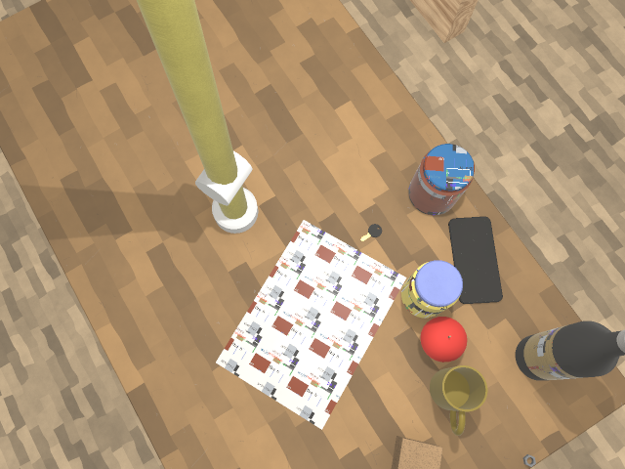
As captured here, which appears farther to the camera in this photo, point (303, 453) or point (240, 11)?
point (240, 11)

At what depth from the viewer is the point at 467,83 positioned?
2022mm

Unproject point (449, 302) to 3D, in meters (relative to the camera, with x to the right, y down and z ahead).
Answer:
(0.208, 0.103, 0.910)

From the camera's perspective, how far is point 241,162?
0.875 m

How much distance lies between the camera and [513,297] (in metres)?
1.040

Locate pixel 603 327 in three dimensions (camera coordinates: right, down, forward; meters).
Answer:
(0.389, 0.125, 0.814)

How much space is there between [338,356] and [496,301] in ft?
0.944

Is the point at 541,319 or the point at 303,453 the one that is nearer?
the point at 303,453

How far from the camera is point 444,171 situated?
95.9 centimetres

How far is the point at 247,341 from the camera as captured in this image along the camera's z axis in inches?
39.71

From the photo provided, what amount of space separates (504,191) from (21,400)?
1.625 metres

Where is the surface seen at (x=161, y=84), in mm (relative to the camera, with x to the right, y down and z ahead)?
(-296, -295, 1139)

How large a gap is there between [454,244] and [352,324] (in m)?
0.231

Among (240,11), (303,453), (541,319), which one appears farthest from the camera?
(240,11)

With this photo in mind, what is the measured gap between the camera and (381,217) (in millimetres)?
1074

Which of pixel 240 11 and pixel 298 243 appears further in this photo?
pixel 240 11

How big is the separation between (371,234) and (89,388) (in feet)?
3.666

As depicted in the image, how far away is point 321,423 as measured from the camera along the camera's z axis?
976 millimetres

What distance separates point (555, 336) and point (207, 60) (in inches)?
24.71

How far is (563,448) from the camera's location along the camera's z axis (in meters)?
1.714

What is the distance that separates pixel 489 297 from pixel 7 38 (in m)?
1.062

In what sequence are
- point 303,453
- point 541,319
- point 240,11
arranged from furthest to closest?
point 240,11 > point 541,319 > point 303,453

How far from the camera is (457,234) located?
1060 millimetres
